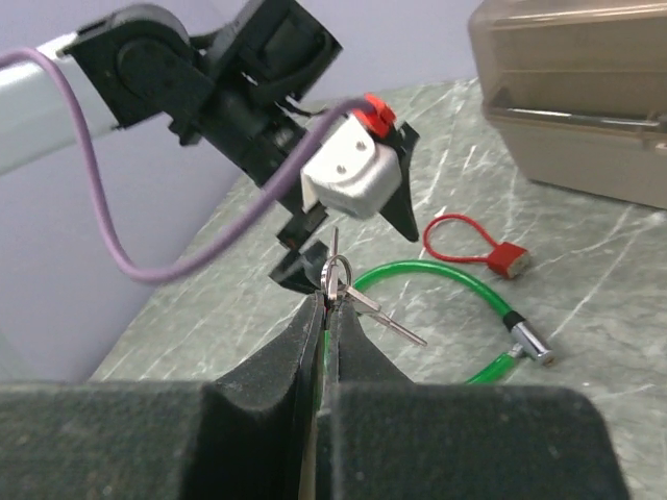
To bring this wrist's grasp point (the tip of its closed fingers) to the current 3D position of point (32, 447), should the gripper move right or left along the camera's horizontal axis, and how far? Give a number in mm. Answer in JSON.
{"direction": "left", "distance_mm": 19}

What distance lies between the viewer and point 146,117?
30.3 centimetres

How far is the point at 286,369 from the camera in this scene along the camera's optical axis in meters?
0.084

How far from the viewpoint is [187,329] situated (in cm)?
71.3

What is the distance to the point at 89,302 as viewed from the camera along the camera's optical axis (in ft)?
2.613

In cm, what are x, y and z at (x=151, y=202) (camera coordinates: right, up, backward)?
(-34.1, 8.9, -85.7)

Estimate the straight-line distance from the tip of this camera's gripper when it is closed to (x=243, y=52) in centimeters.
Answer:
22.4

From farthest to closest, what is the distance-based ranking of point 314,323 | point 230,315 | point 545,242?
1. point 230,315
2. point 545,242
3. point 314,323

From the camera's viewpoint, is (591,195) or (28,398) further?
(591,195)

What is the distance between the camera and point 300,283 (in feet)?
1.225

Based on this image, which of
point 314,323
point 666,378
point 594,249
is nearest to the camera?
point 314,323

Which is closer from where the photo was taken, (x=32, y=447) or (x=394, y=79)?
(x=32, y=447)

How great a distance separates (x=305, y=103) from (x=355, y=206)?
797 millimetres

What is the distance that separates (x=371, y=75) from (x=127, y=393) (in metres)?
0.882

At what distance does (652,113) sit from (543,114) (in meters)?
0.091

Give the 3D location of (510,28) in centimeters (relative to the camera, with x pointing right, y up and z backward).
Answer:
(15.3, 19.2, -38.5)

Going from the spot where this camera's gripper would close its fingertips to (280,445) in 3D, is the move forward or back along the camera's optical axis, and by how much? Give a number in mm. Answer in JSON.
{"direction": "back", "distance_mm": 99}

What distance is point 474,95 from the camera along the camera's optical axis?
69.1cm

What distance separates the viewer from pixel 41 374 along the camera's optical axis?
2.477 feet

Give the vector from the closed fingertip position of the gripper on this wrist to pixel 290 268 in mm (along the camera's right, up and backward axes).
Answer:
(-32, 4, -201)

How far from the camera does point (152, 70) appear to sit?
0.285 meters

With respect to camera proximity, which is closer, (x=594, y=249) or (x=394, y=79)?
(x=594, y=249)

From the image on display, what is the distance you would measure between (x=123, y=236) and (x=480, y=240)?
632 mm

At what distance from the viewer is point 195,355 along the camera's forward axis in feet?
2.177

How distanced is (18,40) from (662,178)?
85.8 cm

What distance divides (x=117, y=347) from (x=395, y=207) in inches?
24.22

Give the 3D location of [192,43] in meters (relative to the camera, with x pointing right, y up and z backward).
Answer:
(-0.097, 0.142, -0.312)
